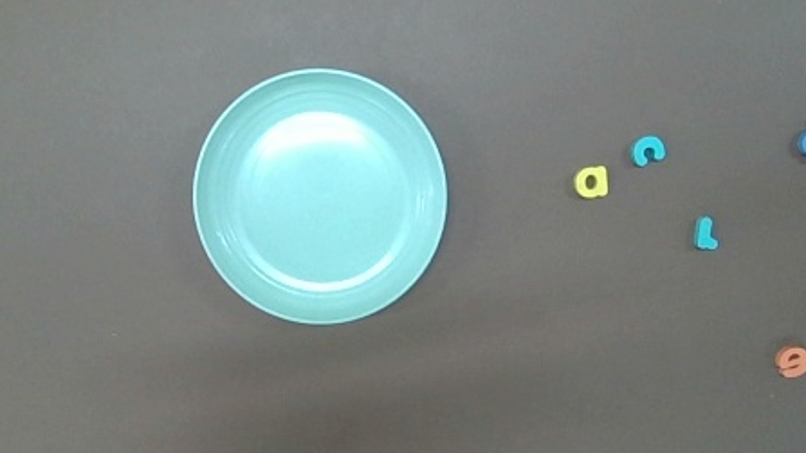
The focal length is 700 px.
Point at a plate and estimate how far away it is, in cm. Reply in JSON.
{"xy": [320, 183], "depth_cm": 56.2}
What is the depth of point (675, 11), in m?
0.545
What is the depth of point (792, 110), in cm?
55.5
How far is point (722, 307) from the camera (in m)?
0.580
